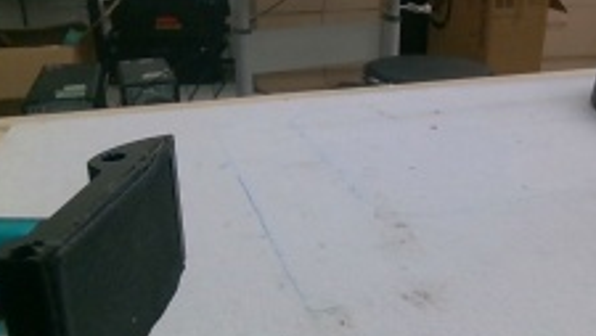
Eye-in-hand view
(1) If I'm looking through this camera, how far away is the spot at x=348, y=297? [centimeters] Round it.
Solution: Roughly 23 centimeters.
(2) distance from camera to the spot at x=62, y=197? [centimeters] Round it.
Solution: It's about 32 centimeters away.
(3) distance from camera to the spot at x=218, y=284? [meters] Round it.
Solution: Its depth is about 0.24 meters.
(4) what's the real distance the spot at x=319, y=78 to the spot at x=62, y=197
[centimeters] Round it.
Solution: I'd say 197 centimeters.
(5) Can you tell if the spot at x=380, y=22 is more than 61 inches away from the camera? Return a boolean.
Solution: True
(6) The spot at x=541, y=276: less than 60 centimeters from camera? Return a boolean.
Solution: True
